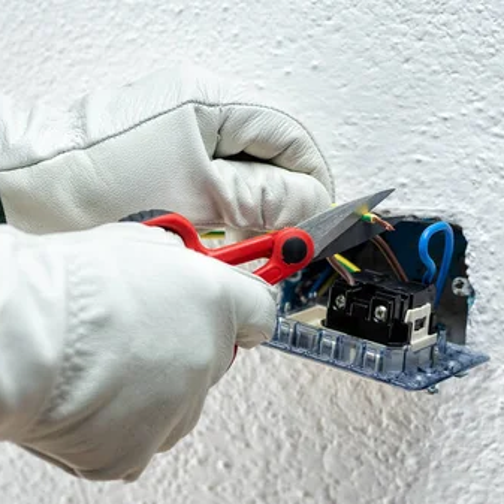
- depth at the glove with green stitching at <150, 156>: 67 cm
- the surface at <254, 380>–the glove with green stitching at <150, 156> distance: 15 cm
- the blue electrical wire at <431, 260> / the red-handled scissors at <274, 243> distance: 9 cm
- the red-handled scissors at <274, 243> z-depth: 64 cm
